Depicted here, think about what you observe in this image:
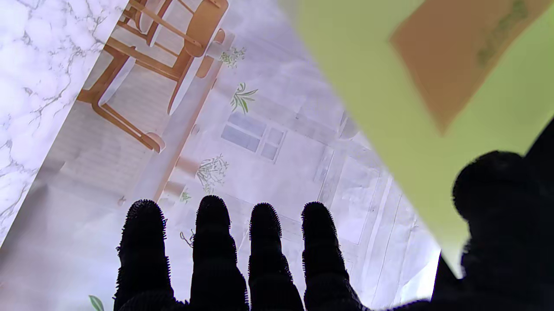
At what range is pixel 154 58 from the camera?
531 mm

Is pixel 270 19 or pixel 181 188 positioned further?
pixel 270 19

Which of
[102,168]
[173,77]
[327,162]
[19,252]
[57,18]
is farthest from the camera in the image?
[327,162]

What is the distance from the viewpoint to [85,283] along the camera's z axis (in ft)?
1.347

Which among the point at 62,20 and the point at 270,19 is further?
the point at 270,19

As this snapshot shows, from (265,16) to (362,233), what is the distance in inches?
26.13

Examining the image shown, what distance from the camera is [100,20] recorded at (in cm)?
34.2

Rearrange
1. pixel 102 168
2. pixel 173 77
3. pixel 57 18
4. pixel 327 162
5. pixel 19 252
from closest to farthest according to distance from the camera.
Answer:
pixel 57 18 → pixel 19 252 → pixel 102 168 → pixel 173 77 → pixel 327 162

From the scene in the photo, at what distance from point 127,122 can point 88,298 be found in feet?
1.108

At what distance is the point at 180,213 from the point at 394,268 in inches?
24.63

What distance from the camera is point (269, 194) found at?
593 millimetres

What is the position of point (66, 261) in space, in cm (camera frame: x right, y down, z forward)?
(-35.3, 17.8, 40.1)

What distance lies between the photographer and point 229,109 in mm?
588

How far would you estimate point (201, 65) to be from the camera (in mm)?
577

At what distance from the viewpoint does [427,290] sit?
744 mm

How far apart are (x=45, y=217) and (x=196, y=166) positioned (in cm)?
27.3

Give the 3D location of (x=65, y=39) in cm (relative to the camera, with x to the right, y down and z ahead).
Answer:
(-25.9, -15.0, 29.2)

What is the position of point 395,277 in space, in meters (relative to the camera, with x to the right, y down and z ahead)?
(0.369, 0.355, 0.697)

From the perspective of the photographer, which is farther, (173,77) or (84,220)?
(173,77)

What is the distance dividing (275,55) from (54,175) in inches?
21.88

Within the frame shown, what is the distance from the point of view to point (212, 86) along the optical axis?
0.581 meters

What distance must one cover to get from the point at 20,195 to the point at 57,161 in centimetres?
9.7

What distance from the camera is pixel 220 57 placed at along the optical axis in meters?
0.596
